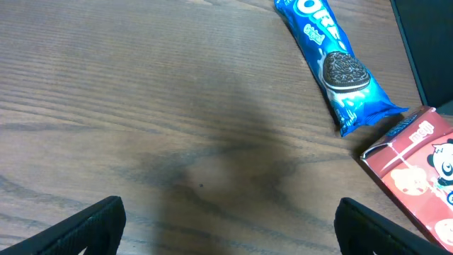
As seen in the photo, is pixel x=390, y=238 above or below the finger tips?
Below
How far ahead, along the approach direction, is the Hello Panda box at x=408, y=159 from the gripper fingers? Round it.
8 centimeters
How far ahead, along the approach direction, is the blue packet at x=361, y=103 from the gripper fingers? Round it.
12 centimeters
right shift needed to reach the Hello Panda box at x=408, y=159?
Yes
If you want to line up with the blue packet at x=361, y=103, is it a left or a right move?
Right
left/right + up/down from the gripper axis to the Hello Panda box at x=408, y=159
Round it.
14 centimeters to the right / 3 centimeters down
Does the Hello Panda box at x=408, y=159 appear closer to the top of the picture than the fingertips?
Yes
